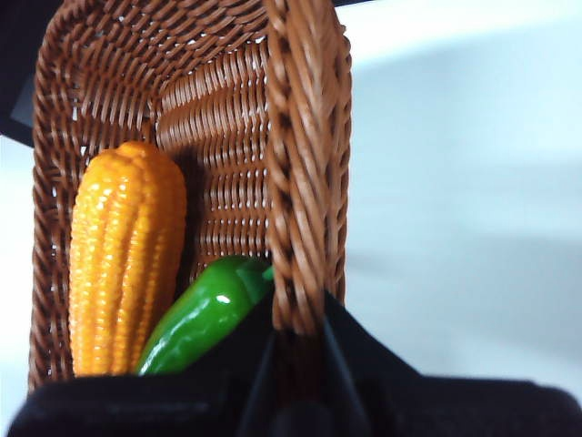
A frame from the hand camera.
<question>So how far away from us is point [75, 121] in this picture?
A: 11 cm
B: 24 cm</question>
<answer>B</answer>
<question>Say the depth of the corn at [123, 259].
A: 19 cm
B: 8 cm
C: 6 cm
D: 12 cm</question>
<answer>A</answer>
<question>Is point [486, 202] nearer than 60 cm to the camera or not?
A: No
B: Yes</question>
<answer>B</answer>
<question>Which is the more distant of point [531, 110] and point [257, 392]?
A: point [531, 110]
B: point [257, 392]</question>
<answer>A</answer>
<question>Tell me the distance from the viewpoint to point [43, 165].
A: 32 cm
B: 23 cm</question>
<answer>B</answer>
